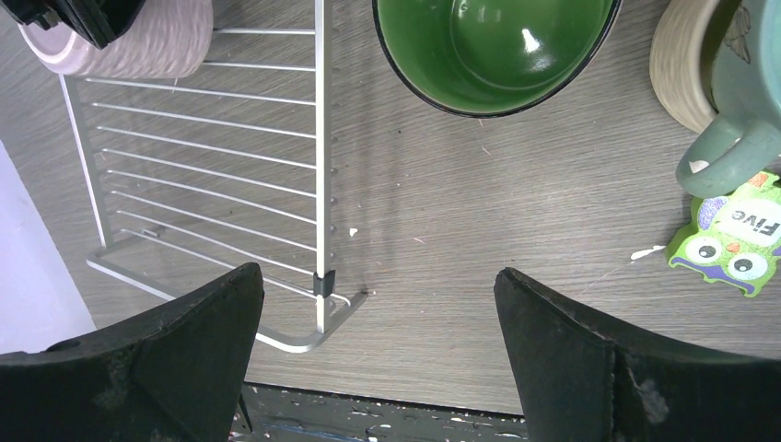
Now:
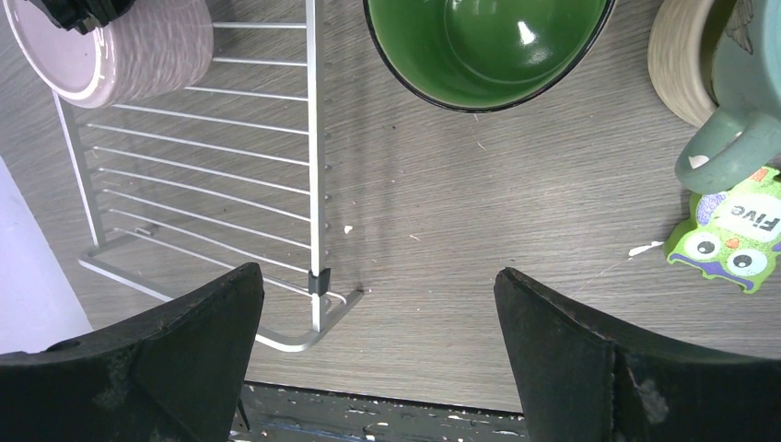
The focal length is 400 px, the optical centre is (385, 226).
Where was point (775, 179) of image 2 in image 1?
[775, 184]
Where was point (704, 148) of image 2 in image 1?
[704, 154]
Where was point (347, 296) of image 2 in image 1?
[351, 298]
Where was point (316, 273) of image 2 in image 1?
[321, 275]
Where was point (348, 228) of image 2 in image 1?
[353, 231]
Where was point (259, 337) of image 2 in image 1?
[264, 338]
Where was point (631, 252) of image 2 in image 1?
[633, 256]
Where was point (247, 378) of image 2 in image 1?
[249, 379]
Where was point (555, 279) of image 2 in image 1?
[558, 282]
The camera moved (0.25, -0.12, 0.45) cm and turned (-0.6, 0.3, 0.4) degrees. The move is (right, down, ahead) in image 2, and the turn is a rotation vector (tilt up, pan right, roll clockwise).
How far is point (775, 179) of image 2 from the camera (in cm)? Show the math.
Match in image 1: (775, 184)
Lens distortion: small
Without the rotation = (775, 184) rotated by (0.6, -0.3, -0.4) degrees = (771, 177)
Disparity in x = 771 - 775 = -4 px, too small to triangulate
Depth ≈ 20.8 cm
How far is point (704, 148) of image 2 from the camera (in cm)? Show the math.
Match in image 1: (704, 154)
Lens distortion: small
Without the rotation = (704, 154) rotated by (0.6, -0.3, -0.4) degrees = (701, 148)
Disparity in x = 701 - 704 = -3 px, too small to triangulate
Depth ≈ 13.4 cm
